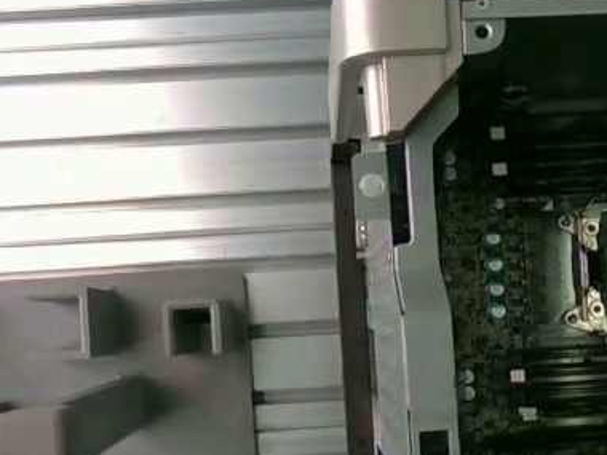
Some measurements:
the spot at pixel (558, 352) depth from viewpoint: 35.1 centimeters
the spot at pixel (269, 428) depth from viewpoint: 36.9 centimeters
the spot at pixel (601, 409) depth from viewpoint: 34.6 centimeters
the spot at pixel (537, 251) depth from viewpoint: 35.5 centimeters
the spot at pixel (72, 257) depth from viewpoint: 38.5 centimeters
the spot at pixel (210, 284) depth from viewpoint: 37.7 centimeters
